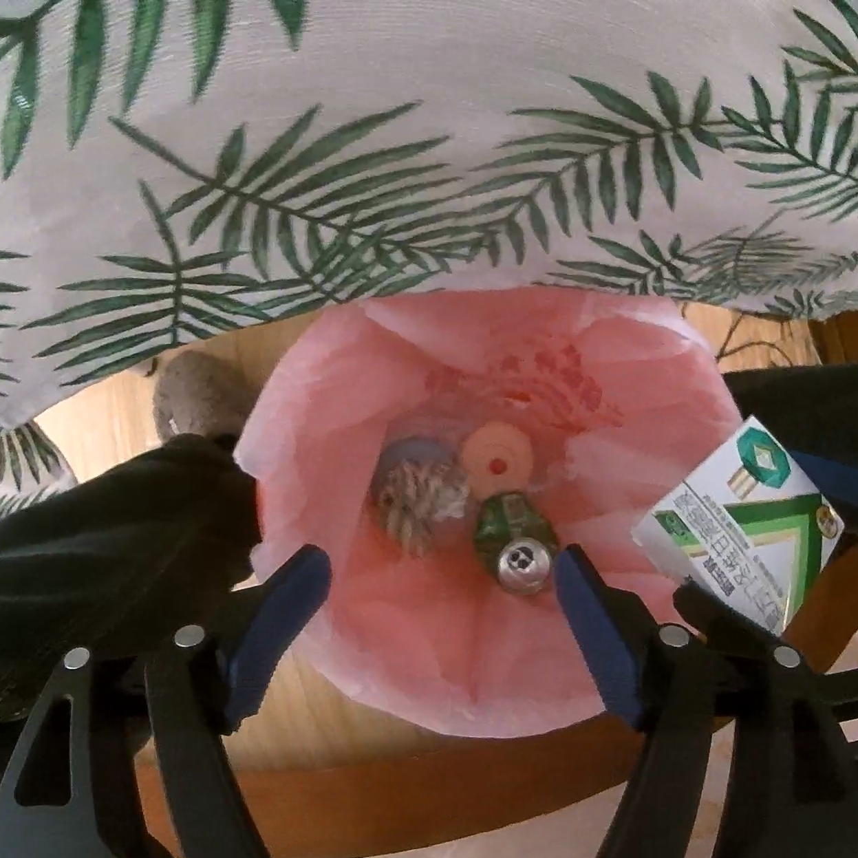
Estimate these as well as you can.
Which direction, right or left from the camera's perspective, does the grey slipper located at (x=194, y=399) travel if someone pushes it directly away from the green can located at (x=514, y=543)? left
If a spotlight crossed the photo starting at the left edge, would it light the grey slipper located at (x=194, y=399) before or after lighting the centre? before
